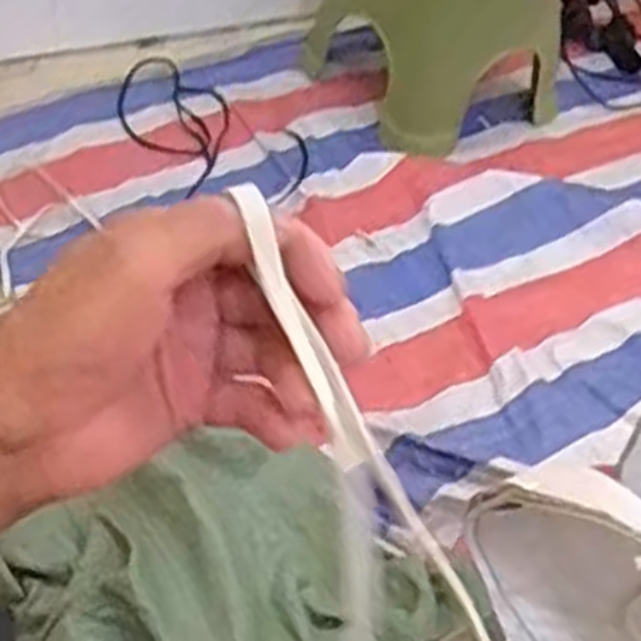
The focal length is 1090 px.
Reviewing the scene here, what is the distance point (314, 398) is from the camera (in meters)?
0.334

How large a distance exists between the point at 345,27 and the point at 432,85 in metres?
0.213

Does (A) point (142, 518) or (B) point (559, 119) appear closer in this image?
(A) point (142, 518)

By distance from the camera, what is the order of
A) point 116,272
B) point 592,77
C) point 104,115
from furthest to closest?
1. point 592,77
2. point 104,115
3. point 116,272

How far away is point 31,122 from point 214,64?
0.300m

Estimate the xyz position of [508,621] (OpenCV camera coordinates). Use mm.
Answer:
(72, 116, 424)

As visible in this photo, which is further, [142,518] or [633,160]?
[633,160]

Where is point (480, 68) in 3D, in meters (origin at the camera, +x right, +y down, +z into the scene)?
(0.218, -0.346, 1.536)

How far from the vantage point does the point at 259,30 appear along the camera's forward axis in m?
1.768

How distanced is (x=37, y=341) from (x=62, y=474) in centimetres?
4.5

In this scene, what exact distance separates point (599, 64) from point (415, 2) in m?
0.434

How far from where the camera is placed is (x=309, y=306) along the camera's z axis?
34.2 cm

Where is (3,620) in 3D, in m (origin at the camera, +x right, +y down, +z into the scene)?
(-0.098, 0.093, 0.328)

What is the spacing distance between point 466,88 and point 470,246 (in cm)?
30.8

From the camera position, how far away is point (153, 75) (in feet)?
5.388

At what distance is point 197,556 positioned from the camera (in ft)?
2.944

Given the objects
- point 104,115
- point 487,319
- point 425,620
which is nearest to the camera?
point 425,620

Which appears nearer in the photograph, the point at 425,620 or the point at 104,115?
the point at 425,620

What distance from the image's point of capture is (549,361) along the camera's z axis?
4.064ft

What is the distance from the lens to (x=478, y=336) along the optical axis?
4.113ft

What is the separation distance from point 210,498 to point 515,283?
1.824 feet

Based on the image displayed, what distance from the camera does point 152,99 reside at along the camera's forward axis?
5.282ft

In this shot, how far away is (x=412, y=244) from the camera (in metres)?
1.363
